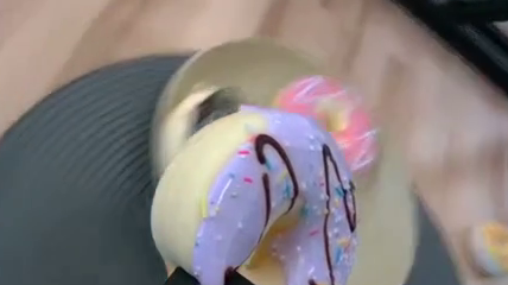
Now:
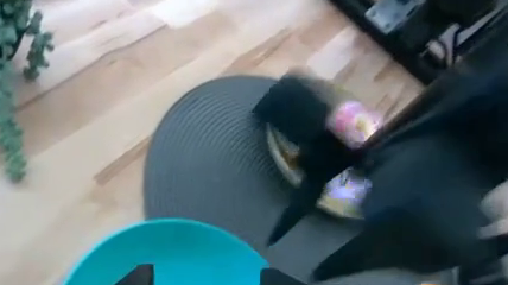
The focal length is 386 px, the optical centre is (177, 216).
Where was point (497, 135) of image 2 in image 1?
moved
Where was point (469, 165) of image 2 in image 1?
moved
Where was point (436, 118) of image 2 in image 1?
moved
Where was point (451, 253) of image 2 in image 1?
moved
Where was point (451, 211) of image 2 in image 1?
moved
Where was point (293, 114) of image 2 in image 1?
moved
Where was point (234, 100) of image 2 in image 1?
[93, 134]
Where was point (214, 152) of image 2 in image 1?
[73, 282]
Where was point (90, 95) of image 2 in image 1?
out of view
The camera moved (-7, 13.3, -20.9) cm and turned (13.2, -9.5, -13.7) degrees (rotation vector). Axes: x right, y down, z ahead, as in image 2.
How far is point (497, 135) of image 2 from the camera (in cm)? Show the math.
Same point in image 1: it moved, so can't triangulate
Estimated depth ~ 17.9 cm
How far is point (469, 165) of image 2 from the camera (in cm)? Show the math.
Same point in image 1: it moved, so can't triangulate
Estimated depth ~ 17.7 cm
